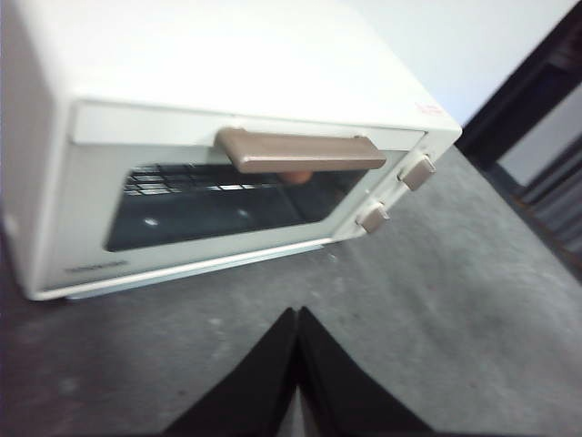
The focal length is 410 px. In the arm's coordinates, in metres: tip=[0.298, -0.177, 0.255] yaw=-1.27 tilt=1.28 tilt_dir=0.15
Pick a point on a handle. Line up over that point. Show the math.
Handle: at (300, 151)
Where the gripper would land: below the picture
Offset right in the picture ≈ 0.013 m
Offset up in the picture ≈ 0.148 m
Picture right, in the arm's axes = (cos(yaw), sin(yaw)) = (cos(-1.27), sin(-1.27)) = (0.296, -0.955)
Picture up, in the arm's axes = (-sin(yaw), cos(yaw)) = (0.955, 0.296)
Move = offset right · picture right + offset up · picture up = 0.013 · (0.296, -0.955) + 0.148 · (0.955, 0.296) = (0.145, 0.031) m
New position = tip + move = (0.298, -0.177) + (0.145, 0.031) = (0.443, -0.146) m
Distance to move = √(0.145² + 0.031²) = 0.148 m
Lined up to begin with (within 0.02 m)? 0.148 ≥ 0.02, so no
